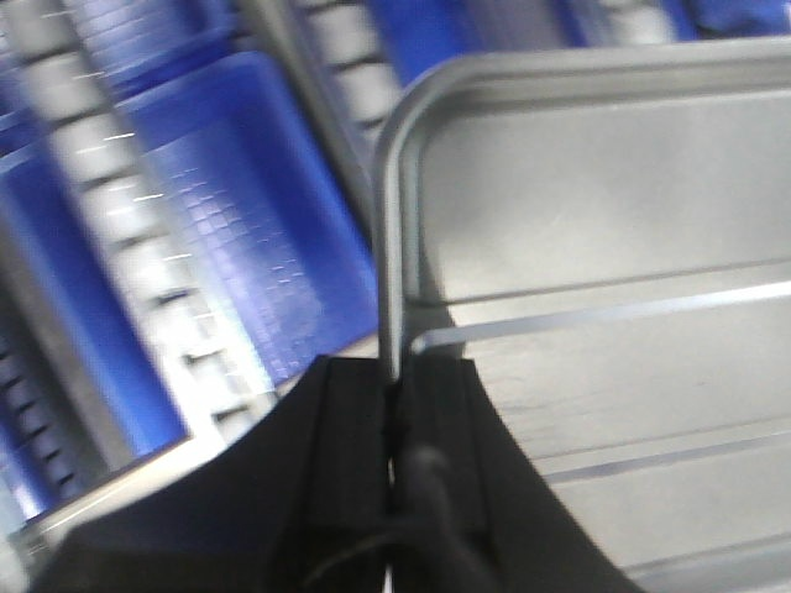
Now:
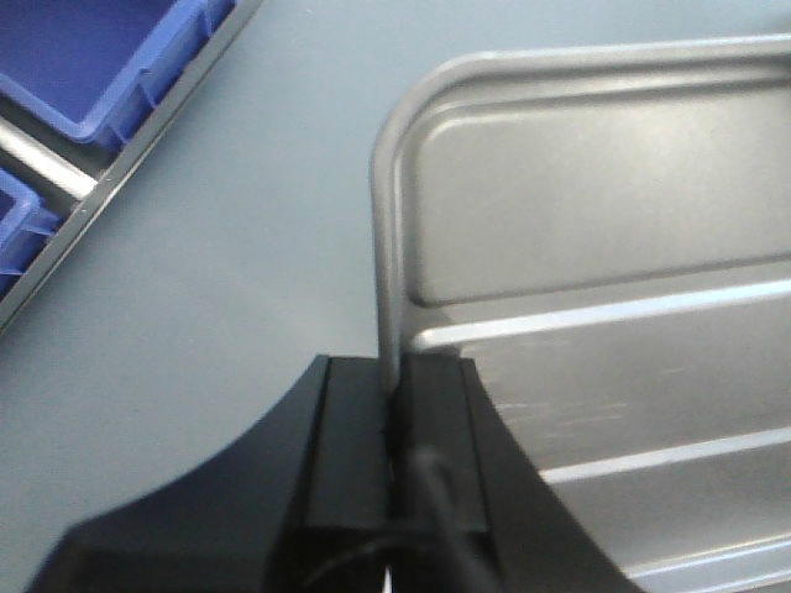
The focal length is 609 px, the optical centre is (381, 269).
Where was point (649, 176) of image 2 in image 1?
[648, 178]
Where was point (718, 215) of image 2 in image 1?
[717, 218]
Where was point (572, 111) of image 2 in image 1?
[572, 115]
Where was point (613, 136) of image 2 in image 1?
[612, 139]
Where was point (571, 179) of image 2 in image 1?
[571, 182]
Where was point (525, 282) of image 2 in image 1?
[525, 284]
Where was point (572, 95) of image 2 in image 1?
[572, 99]
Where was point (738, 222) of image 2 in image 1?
[737, 225]
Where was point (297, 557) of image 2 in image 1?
on the gripper
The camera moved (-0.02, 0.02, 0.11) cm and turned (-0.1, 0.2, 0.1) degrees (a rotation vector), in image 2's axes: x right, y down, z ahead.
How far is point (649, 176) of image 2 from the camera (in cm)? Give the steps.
In image 1: (648, 178)
Lens distortion: small
Without the rotation = (648, 178) rotated by (0.1, -0.2, -0.1) degrees = (645, 177)
Shift in x = 645 − 649 = -4 px, too small to triangulate
Estimated depth ≈ 13.6 cm
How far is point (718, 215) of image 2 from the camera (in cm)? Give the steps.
In image 1: (717, 218)
Lens distortion: small
Without the rotation = (717, 218) rotated by (0.1, -0.2, -0.1) degrees = (714, 216)
Shift in x = 714 − 718 = -4 px, too small to triangulate
Estimated depth ≈ 14.1 cm
